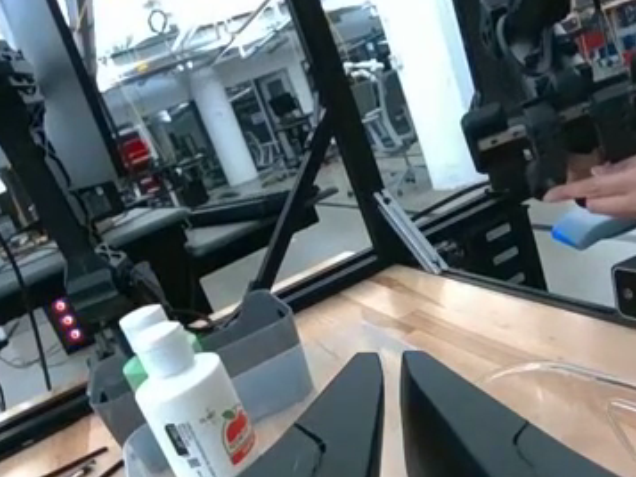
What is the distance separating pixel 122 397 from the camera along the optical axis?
490mm

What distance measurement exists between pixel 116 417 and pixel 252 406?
0.12 meters

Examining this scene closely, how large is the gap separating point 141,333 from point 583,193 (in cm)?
36.0

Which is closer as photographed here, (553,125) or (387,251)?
(553,125)

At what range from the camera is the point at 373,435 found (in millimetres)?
71

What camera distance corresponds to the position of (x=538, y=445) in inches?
2.59

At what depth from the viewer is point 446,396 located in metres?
0.08

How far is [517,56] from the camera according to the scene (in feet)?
1.46

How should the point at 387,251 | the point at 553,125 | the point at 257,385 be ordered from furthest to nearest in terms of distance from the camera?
the point at 387,251 → the point at 257,385 → the point at 553,125

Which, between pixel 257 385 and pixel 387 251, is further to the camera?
pixel 387 251

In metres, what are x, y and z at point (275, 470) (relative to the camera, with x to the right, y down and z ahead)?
(-0.005, 0.025, 0.061)

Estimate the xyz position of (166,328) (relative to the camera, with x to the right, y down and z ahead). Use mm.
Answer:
(-81, 48, 310)

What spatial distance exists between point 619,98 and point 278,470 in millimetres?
415

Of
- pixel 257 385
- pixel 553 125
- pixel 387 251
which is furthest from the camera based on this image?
pixel 387 251

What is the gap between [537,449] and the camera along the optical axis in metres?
0.07

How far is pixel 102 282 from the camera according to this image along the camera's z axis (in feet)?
2.23

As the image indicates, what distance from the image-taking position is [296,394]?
1.727 ft

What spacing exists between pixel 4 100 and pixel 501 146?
0.50 meters

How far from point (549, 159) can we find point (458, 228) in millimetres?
471

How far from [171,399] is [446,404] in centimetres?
28.9

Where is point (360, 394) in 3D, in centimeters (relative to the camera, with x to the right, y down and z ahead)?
(0.6, 2.3, 8.3)

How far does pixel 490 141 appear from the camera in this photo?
0.46 meters

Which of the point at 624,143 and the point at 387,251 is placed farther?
the point at 387,251
